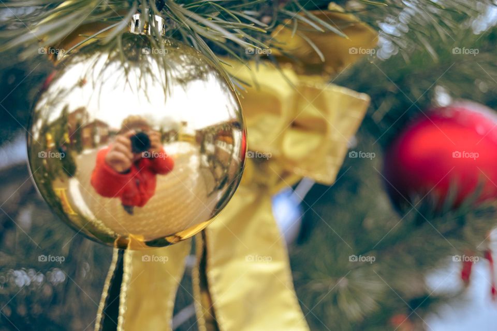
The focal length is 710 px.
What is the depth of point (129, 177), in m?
0.255
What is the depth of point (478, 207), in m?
0.346
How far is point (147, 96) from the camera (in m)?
0.252
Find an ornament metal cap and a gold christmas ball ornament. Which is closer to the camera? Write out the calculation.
Ornament metal cap: pixel (145, 25), depth ≈ 27.8 cm
Gold christmas ball ornament: pixel (137, 142), depth ≈ 25.2 cm
Comparison: 25.2 < 27.8
Closer: gold christmas ball ornament
